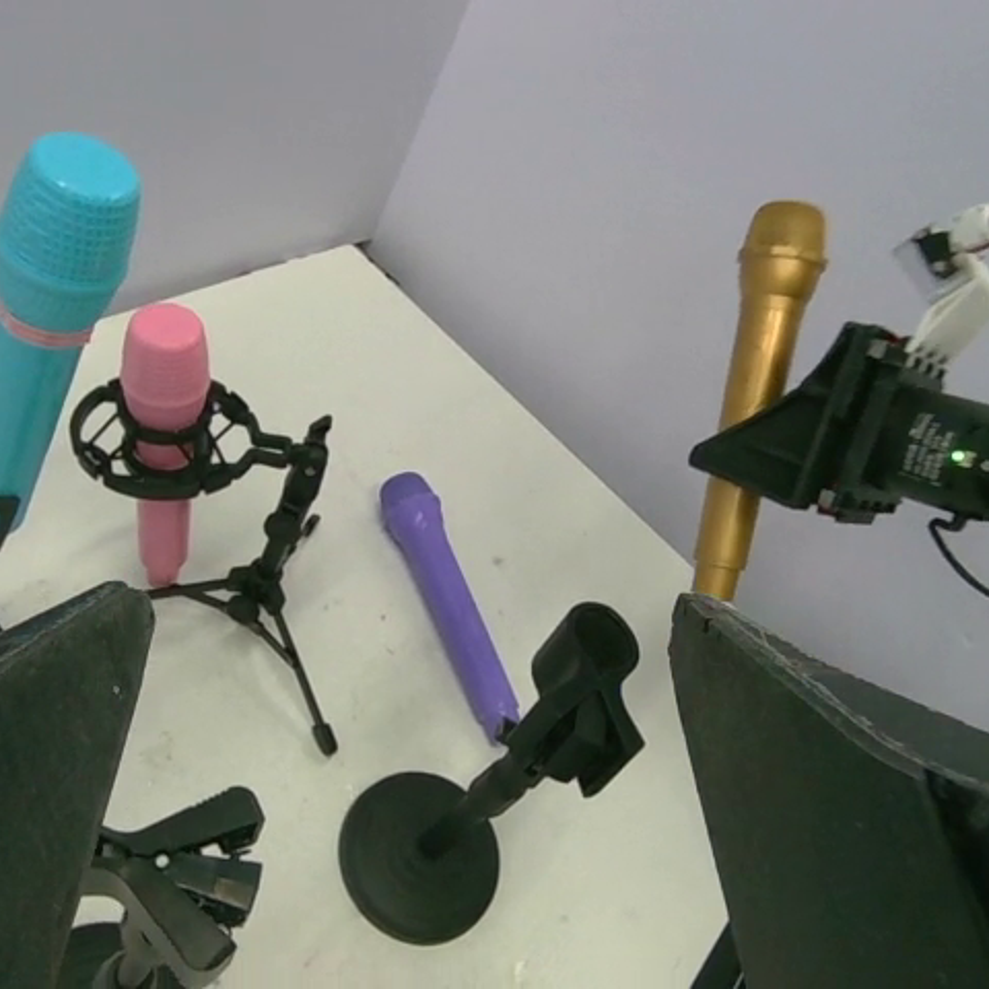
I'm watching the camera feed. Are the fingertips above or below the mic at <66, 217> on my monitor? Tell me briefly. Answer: In the frame, the fingertips are below the mic at <66, 217>.
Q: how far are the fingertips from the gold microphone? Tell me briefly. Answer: Estimated at 17.1 inches.
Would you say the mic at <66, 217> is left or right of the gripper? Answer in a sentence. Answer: I'd say left.
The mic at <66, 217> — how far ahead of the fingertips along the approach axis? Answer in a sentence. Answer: The mic at <66, 217> is 6.8 inches ahead.
